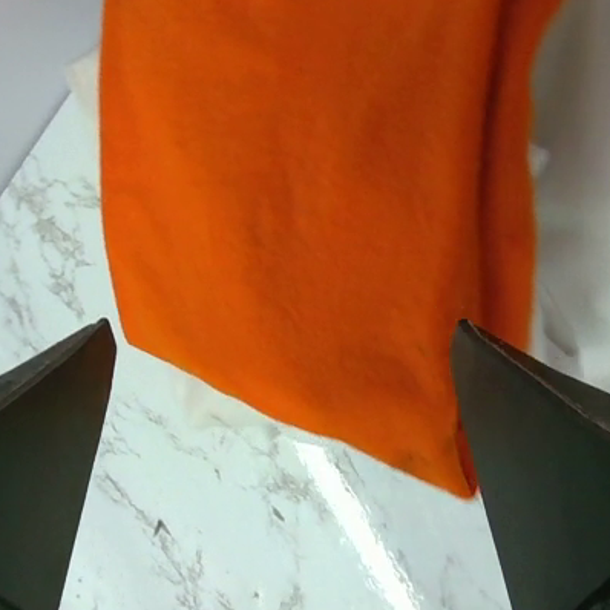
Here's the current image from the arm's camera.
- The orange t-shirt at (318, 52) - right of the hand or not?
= Yep
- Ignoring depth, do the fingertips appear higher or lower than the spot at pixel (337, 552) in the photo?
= Higher
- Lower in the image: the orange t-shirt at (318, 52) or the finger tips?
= The finger tips
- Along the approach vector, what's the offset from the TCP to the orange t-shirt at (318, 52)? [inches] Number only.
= 4.2
